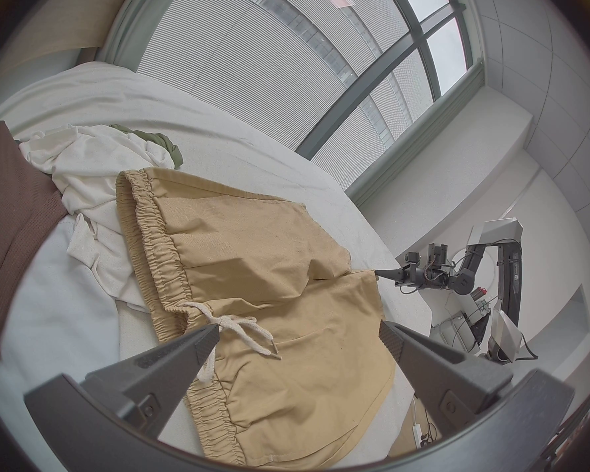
(1) What's the camera's distance to point (244, 297)? Round it.
Solution: about 7in
(2) Which is at less depth: point (310, 186) or point (245, 188)?
Solution: point (245, 188)
(3) distance camera point (441, 214)
Round it.
Solution: about 60in
(4) Identify whichever of point (197, 120) and point (242, 263) lies farther from the camera.
Solution: point (197, 120)
(5) How far does the camera sit from point (333, 191)? Round it.
Solution: about 43in
(6) how far between point (333, 191) and point (441, 214)
Round it.
Solution: about 56in
(7) Quick check: how far is point (245, 188) from point (310, 186)? Round it.
Solution: about 18in
